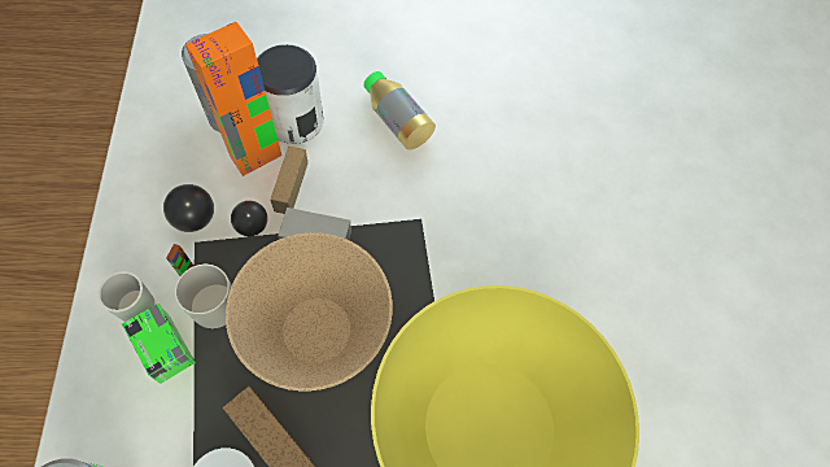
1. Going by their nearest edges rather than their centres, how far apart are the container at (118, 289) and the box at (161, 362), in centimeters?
0.7
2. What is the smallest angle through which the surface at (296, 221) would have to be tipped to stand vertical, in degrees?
90
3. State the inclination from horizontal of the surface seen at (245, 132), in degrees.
90
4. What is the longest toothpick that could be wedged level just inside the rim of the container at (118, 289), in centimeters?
4.1
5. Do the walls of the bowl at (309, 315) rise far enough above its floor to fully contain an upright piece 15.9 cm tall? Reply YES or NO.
NO
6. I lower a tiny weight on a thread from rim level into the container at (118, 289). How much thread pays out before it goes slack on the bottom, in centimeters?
4.7
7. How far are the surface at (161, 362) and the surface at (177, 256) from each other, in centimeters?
11.5
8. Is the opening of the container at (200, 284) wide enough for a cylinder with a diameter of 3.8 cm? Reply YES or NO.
YES
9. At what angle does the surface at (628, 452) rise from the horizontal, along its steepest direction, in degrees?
77
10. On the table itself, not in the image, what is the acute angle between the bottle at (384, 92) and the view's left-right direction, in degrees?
54
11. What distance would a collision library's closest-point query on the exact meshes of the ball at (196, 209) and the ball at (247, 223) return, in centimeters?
2.1
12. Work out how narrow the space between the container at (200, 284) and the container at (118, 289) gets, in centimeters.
3.7
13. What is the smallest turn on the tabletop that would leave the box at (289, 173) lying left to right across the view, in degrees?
78
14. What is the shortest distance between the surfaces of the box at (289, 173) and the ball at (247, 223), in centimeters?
1.0
